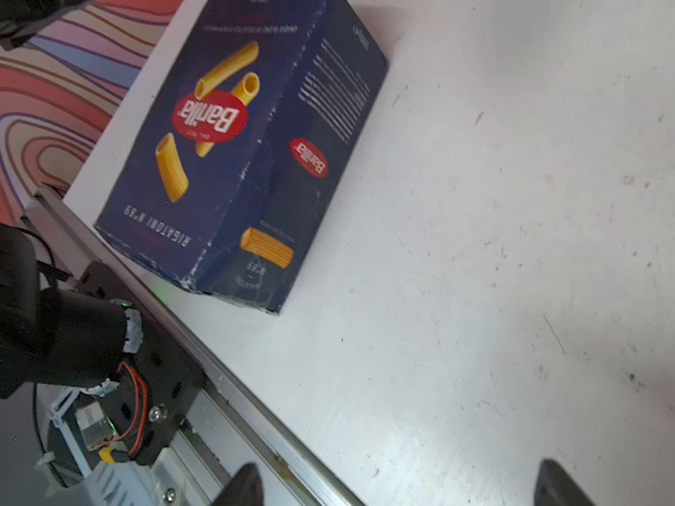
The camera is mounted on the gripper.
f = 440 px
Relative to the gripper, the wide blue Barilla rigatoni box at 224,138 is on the left.
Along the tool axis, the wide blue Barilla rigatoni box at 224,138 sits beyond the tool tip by 21.2 centimeters.
